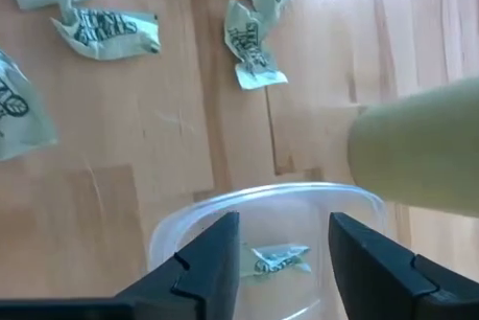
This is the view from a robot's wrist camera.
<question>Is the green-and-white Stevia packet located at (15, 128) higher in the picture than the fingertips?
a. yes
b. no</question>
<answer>a</answer>
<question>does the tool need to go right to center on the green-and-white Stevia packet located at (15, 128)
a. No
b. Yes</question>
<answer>a</answer>
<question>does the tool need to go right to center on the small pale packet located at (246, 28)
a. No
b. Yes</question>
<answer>a</answer>
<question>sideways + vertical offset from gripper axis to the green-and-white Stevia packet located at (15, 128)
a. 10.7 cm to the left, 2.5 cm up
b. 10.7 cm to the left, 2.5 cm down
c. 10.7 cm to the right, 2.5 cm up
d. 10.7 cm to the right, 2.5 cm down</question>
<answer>a</answer>
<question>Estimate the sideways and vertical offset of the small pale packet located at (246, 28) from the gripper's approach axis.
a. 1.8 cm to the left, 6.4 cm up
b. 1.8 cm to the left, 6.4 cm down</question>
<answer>a</answer>
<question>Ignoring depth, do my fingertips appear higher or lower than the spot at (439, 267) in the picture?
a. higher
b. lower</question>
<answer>a</answer>
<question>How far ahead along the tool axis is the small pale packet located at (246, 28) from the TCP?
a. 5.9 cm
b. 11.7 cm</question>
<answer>b</answer>
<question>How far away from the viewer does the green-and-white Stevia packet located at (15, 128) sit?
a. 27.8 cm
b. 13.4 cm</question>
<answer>b</answer>
